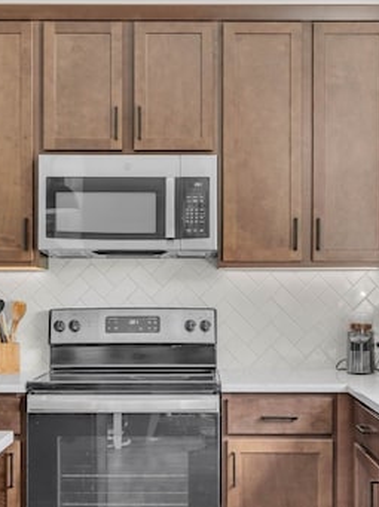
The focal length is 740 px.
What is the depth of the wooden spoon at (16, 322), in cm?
344.3
